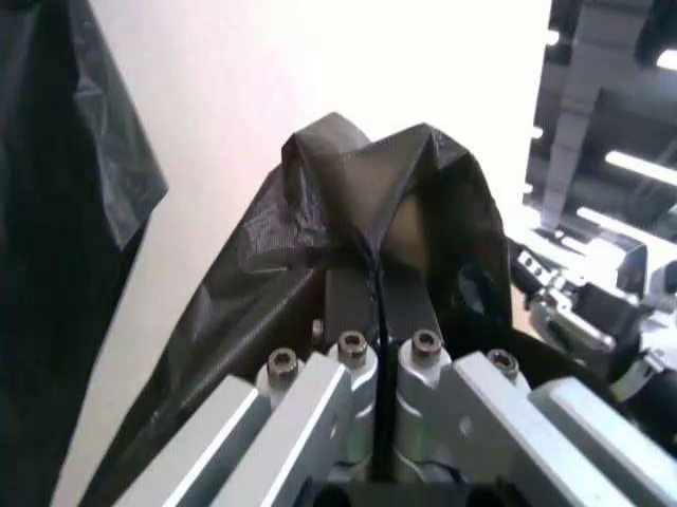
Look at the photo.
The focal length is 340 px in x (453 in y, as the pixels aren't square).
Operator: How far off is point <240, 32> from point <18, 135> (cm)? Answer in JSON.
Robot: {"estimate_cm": 23}
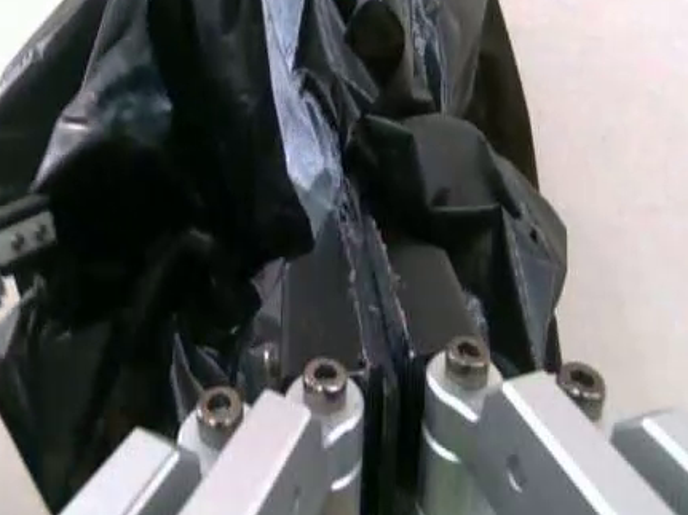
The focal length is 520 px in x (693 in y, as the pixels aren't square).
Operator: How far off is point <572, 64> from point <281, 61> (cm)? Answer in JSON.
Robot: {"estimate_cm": 19}
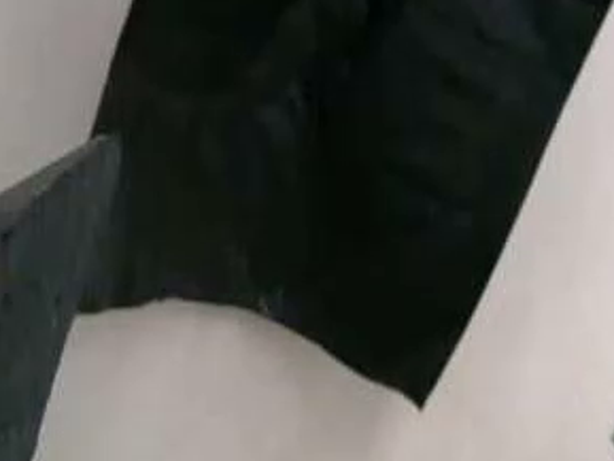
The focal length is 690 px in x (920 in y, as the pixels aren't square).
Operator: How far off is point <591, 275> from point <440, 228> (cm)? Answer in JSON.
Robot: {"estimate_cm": 23}
